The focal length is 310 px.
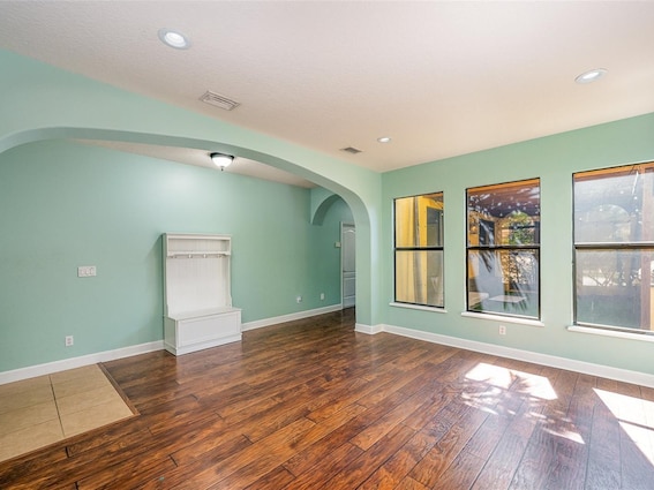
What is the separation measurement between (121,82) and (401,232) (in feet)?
13.3

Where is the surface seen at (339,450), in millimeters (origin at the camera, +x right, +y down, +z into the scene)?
(90, 1421, 2133)

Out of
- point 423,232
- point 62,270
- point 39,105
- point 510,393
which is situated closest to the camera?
point 39,105

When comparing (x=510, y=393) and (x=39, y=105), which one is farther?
(x=510, y=393)

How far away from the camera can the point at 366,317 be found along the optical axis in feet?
16.8

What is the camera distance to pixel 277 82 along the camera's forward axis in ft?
7.97

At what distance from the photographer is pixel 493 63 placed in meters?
2.17

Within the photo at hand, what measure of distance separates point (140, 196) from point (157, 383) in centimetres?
253

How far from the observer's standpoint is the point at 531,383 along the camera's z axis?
3.10m

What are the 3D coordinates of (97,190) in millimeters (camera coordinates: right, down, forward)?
(-2949, -695, 4027)

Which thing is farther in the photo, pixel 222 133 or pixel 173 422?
pixel 222 133

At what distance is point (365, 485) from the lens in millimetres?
1800

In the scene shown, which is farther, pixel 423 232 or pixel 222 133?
pixel 423 232

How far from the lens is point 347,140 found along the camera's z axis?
12.1 ft

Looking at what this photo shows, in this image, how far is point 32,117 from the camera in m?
2.18

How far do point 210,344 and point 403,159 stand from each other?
387 cm

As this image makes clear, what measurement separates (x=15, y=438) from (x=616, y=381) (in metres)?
5.33

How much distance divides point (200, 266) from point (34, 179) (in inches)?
85.8

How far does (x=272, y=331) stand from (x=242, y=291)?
880 mm

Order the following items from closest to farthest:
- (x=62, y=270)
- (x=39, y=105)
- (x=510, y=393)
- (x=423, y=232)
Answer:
(x=39, y=105), (x=510, y=393), (x=62, y=270), (x=423, y=232)

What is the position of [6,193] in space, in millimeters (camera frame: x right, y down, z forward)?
(-3509, -567, 3447)

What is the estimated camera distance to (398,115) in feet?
9.89

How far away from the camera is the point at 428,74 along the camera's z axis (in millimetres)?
2300
